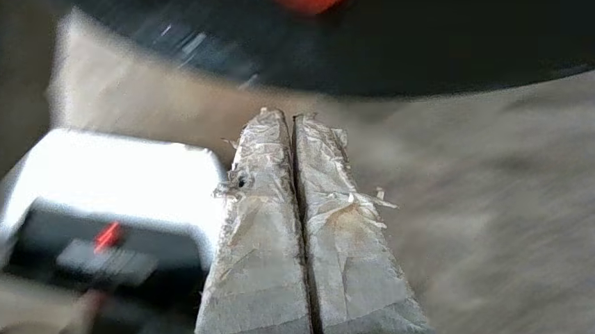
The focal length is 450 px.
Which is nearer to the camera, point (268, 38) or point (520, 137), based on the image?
point (268, 38)

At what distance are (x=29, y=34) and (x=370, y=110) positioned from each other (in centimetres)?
71.1

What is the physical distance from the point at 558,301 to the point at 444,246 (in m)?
0.170

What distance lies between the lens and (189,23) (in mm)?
343

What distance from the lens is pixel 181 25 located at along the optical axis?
0.344 metres

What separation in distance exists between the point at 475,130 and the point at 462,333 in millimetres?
309

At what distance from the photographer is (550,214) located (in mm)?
695

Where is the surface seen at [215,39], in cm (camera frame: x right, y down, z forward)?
(-6.4, -9.9, 33.9)

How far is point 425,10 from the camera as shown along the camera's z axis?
316 mm

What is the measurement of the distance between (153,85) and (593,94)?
0.716 m

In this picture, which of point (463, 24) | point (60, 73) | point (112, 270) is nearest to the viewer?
point (463, 24)

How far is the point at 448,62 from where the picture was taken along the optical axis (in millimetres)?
311

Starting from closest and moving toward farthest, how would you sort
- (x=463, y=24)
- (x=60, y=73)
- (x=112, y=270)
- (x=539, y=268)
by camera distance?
(x=463, y=24) → (x=112, y=270) → (x=539, y=268) → (x=60, y=73)

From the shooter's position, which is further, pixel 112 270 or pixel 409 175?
pixel 409 175

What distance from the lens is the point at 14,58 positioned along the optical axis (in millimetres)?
872

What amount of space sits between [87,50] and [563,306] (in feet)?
3.025

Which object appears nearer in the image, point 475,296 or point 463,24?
point 463,24

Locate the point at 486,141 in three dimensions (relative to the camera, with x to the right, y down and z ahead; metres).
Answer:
(0.286, -0.040, 0.713)

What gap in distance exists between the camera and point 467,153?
2.350 ft

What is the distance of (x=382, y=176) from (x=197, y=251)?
1.104 feet

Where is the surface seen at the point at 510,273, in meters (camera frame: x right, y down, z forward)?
(0.312, 0.157, 0.699)

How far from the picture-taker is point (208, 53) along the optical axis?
33.9cm

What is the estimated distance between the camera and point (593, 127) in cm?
69.4
